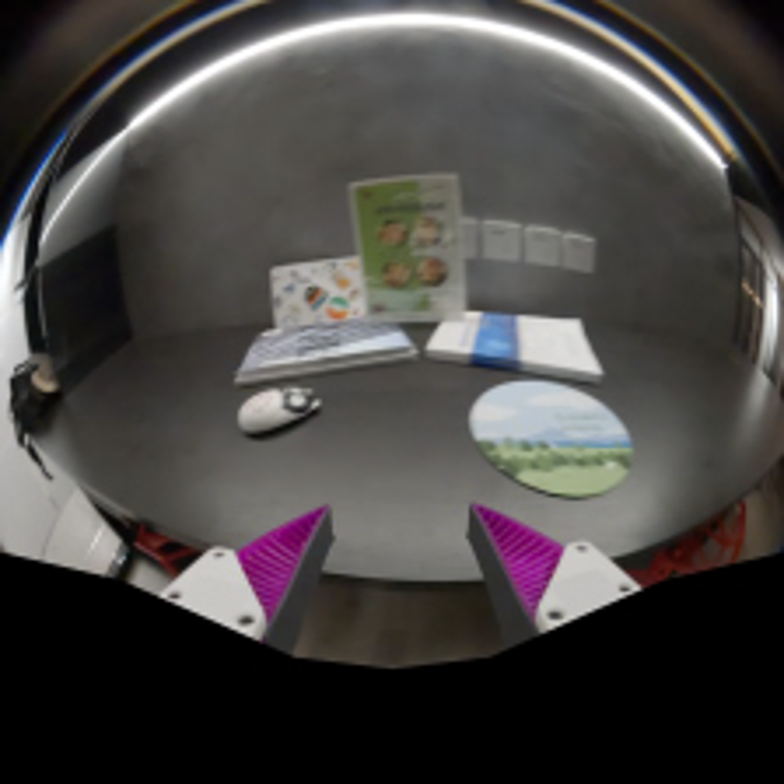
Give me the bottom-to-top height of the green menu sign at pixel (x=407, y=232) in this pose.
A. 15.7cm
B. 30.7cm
B. 30.7cm
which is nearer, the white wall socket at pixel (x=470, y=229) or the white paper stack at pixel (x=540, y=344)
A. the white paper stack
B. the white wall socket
A. the white paper stack
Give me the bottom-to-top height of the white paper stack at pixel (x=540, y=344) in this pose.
3.2cm
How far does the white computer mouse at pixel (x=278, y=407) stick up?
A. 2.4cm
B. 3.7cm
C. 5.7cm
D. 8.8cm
B. 3.7cm
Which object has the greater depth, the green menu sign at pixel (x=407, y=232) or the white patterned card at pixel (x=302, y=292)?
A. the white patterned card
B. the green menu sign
A. the white patterned card
